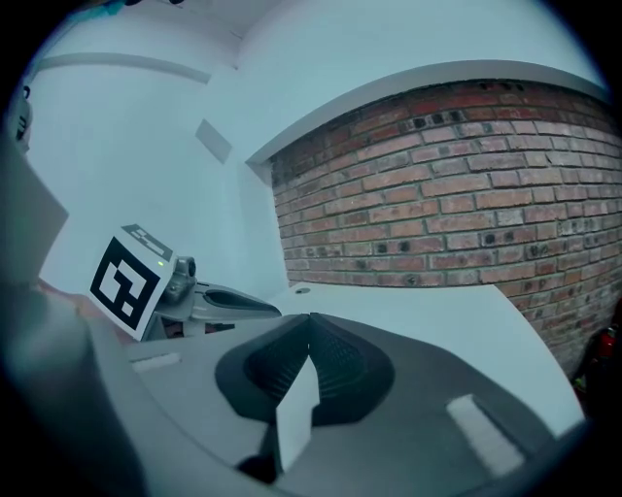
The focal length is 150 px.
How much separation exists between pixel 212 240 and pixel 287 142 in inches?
23.33

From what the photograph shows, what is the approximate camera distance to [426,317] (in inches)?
11.27

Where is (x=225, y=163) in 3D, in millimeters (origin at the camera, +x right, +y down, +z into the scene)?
(-465, -454, 674)

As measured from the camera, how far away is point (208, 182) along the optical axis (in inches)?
25.27

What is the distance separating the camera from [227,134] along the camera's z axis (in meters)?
0.59

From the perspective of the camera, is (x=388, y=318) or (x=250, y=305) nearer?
(x=250, y=305)

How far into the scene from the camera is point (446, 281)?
377 mm

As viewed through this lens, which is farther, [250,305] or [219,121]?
[219,121]

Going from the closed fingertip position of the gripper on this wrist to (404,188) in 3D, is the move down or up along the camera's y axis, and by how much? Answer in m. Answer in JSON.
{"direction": "up", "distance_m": 0.245}

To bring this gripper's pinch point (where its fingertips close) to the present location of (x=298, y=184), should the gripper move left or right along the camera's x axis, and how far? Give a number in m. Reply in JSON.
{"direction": "left", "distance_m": 0.052}

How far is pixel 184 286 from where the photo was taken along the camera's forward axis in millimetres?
112

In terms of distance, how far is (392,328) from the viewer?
0.29 meters

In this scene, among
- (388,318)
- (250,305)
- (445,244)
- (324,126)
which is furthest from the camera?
(324,126)

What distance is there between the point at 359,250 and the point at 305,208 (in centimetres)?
31.0

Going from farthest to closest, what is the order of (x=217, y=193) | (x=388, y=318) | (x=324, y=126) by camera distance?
(x=217, y=193) > (x=324, y=126) > (x=388, y=318)

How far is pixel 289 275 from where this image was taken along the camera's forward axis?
801mm

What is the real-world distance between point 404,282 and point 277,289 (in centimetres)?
60.5

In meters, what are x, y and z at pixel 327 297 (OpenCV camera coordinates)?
(0.060, 0.194, 0.537)

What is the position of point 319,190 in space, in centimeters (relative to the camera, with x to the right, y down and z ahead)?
(3.5, -24.2, 61.3)

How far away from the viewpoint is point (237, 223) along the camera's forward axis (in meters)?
0.67

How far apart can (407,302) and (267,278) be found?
0.62 meters

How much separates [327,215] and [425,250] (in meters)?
0.40

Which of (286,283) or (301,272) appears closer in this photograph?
(301,272)

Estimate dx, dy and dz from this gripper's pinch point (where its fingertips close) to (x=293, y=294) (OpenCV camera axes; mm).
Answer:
(-71, 156, 509)

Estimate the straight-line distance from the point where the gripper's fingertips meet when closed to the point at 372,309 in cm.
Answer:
37.0

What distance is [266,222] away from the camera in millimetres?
747

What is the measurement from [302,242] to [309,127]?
0.51m
